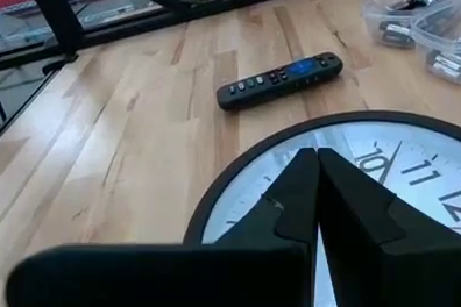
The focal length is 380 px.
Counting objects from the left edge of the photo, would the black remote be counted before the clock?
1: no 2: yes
2: yes
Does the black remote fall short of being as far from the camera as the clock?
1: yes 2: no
2: no
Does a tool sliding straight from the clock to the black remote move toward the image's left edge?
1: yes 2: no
1: yes
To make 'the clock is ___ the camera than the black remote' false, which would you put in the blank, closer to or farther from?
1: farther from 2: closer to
1: farther from
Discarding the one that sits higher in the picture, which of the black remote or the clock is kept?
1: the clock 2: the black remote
1: the clock
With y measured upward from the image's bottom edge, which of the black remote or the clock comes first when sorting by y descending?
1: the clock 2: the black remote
2: the black remote
